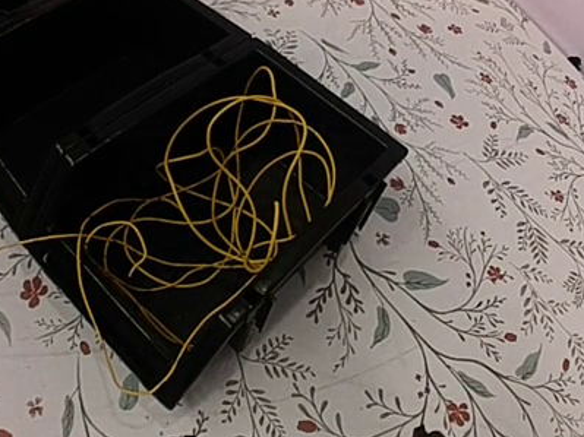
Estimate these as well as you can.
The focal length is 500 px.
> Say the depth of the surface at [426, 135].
The camera is 38.9 cm from the surface at [426, 135].
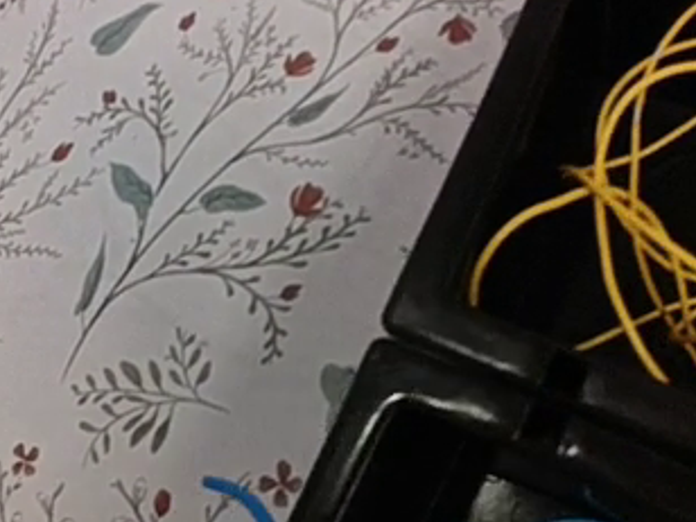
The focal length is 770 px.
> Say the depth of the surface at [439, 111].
The camera is 24.2 cm from the surface at [439, 111].
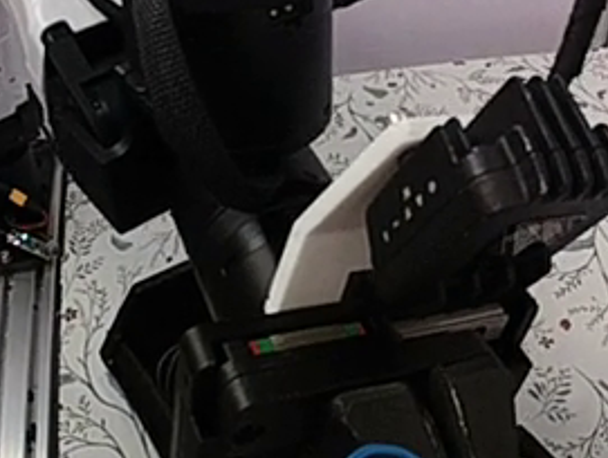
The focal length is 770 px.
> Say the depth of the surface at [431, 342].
The camera is 18.8 cm from the surface at [431, 342].
